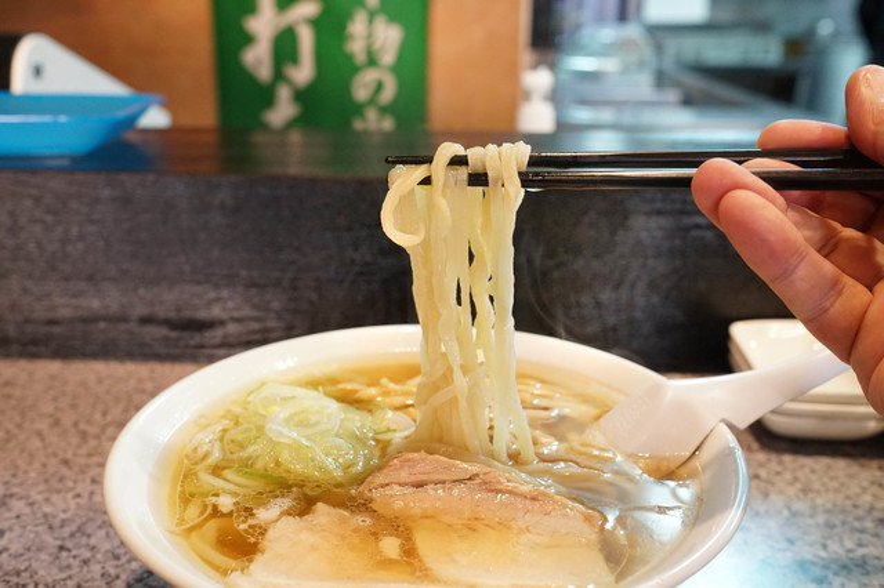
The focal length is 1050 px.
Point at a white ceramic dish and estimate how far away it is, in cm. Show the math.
Position in the image: (815, 405)
Endpoints: (736, 322), (865, 438)
Size in pixels = √((865 − 736)² + (438 − 322)²) = 173 px
Physical size ≈ 7.0 cm
Distance = focal length × physical size ÷ size in pixels = 1050 × 7.0 ÷ 173 = 42.5 cm
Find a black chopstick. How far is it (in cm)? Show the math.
Position in the image: (663, 160)
Endpoints: (386, 160), (870, 160)
Size in pixels = 870 − 386 = 484 px
Physical size ≈ 16.3 cm
Distance = focal length × physical size ÷ size in pixels = 1050 × 16.3 ÷ 484 = 35.4 cm
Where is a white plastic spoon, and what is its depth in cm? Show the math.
Position in the image: (709, 405)
Endpoints: (607, 438), (844, 363)
Size in pixels = √((844 − 607)² + (438 − 363)²) = 249 px
Physical size ≈ 8.6 cm
Distance = focal length × physical size ÷ size in pixels = 1050 × 8.6 ÷ 249 = 36.3 cm
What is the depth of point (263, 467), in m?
0.360
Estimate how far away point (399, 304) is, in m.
0.491
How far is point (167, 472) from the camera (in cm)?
34.4
